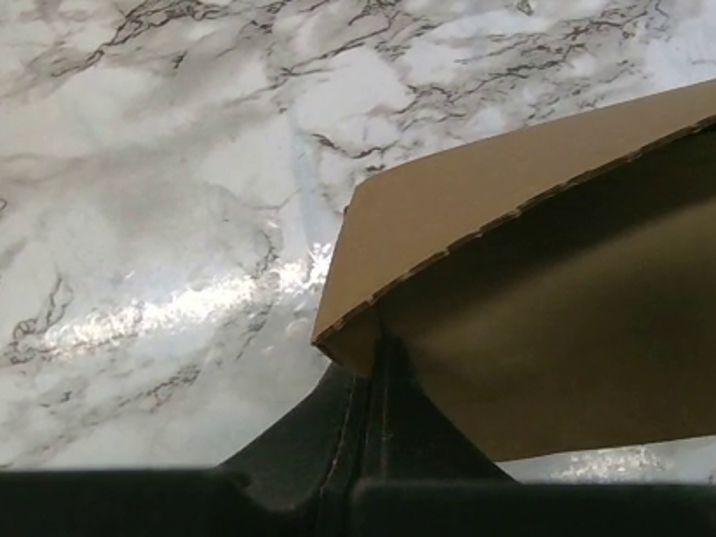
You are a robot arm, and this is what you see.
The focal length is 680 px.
point 344,271 depth (millimeters):
120
camera range to point 535,255 (millimeters):
138
point 199,318 → point 281,47 length (millimeters):
106
